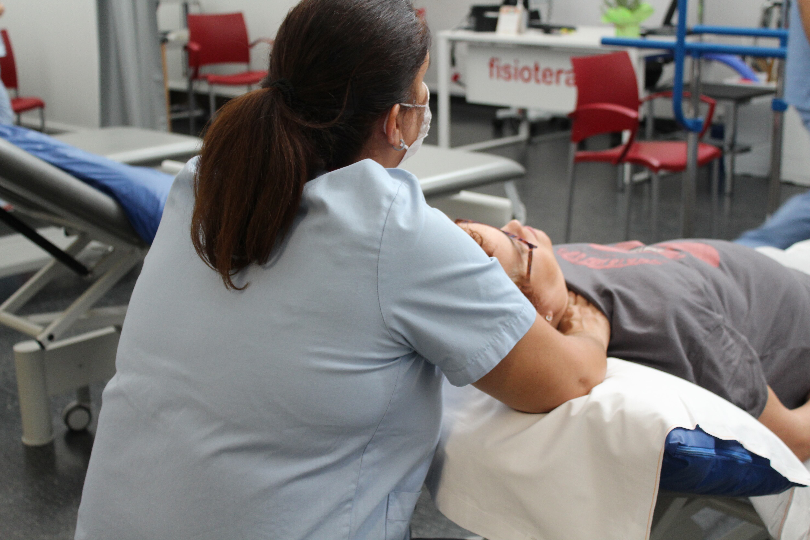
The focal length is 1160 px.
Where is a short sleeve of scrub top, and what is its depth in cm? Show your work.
Pixel: (446, 291)
Edges: (390, 169), (492, 367)
Size in pixels = sqrt((492 - 390)^2 + (367 - 169)^2) = 223 px
Actual size ≈ 30.1 cm
Distance from the camera = focal length * actual size / size in pixels = 1160 * 30.1 / 223 = 156.6 cm
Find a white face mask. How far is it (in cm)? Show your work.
Pixel: (421, 128)
Edges: (401, 166), (428, 88)
Size in pixels = sqrt((428 - 401)^2 + (166 - 88)^2) = 83 px
Actual size ≈ 12.5 cm
Distance from the camera = focal length * actual size / size in pixels = 1160 * 12.5 / 83 = 174.7 cm
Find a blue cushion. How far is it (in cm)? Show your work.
Pixel: (717, 466)
Edges: (663, 453), (801, 484)
Size in pixels = sqrt((801 - 663)^2 + (484 - 453)^2) = 141 px
Actual size ≈ 20.6 cm
Distance from the camera = focal length * actual size / size in pixels = 1160 * 20.6 / 141 = 169.5 cm
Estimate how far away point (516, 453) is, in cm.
175.8
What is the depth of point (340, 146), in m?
1.657
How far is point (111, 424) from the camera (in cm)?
169.8
